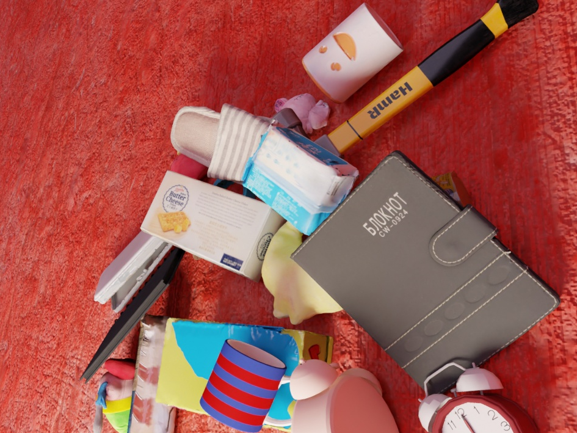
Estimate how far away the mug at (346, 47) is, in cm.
74.0
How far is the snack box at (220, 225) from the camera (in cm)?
83.5
